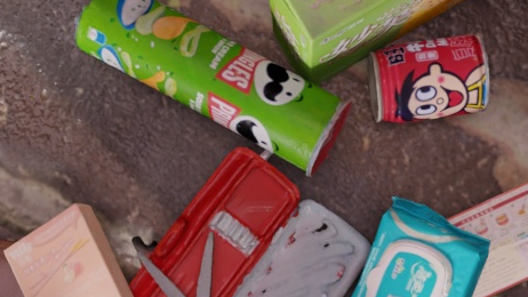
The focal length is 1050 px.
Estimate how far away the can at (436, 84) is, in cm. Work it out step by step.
Edge pixels: (370, 78), (489, 78)
Actual span: about 10.2 cm
Span in the image = 489 - 370 = 119 px
Distance from the camera = focal length * actual span / span in the image = 1050 * 10.2 / 119 = 90.0 cm
